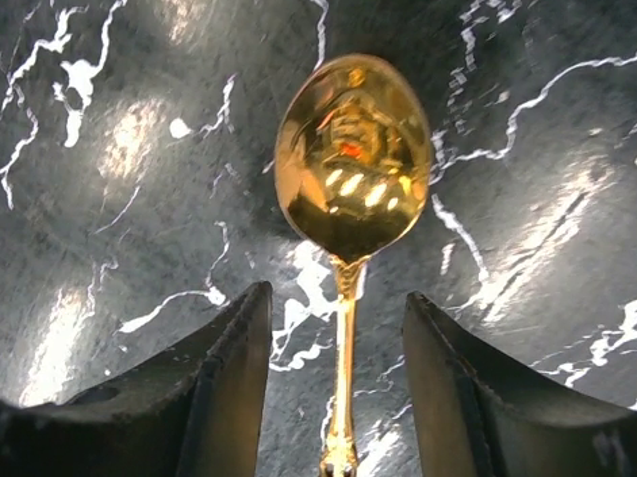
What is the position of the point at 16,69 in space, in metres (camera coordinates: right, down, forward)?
(-0.087, -0.049, 0.155)

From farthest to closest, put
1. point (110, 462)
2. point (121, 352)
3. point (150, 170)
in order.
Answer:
point (121, 352)
point (150, 170)
point (110, 462)

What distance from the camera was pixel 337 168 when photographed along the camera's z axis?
12.8 cm

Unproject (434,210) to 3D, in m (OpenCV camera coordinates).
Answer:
(0.036, -0.009, 0.161)

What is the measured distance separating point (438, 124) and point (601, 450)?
11.9cm

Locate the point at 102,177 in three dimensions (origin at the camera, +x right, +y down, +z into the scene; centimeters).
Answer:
(-6.7, -1.9, 16.7)

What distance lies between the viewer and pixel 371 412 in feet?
0.647

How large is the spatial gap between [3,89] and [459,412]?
15.5 centimetres

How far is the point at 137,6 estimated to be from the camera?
0.473 feet

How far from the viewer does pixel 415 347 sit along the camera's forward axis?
123 millimetres

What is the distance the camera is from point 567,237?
0.160 meters

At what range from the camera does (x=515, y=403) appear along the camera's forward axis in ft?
0.234

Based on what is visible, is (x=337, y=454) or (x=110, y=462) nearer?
(x=110, y=462)

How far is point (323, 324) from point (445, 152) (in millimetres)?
72

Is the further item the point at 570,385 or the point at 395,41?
the point at 570,385

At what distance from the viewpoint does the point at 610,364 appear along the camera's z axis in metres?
0.178

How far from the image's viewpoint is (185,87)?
0.152 meters

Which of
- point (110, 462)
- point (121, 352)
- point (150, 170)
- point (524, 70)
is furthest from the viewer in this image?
point (121, 352)

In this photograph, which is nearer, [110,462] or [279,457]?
[110,462]

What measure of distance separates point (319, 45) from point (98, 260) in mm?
102

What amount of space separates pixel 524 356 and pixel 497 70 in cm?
9.7

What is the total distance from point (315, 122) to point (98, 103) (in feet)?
0.238

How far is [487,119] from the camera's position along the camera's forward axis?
0.484ft
